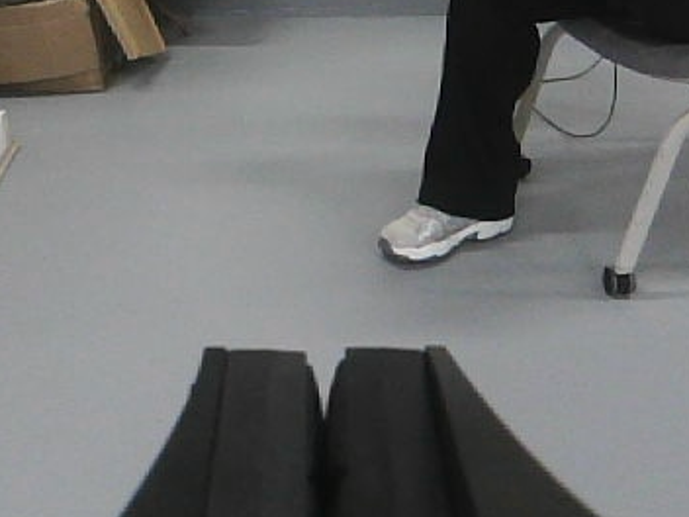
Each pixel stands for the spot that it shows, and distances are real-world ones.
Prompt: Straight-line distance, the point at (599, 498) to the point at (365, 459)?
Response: 50.7 in

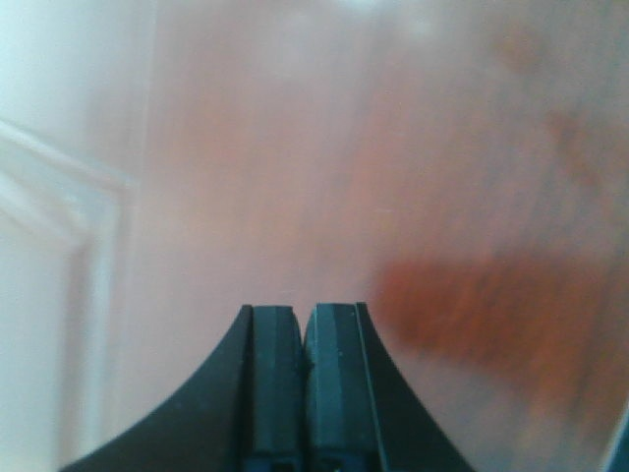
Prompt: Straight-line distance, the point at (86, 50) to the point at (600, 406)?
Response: 8.4 in

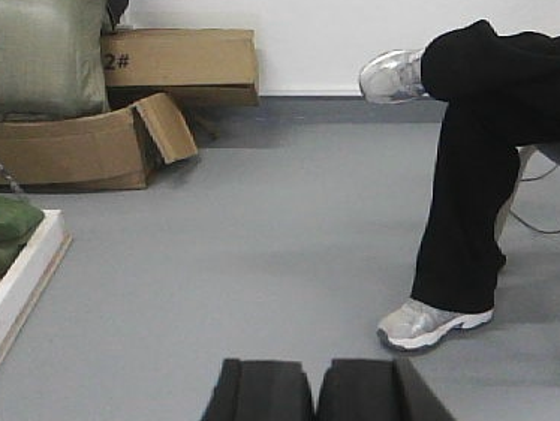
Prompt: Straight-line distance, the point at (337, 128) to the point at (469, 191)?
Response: 50.7 in

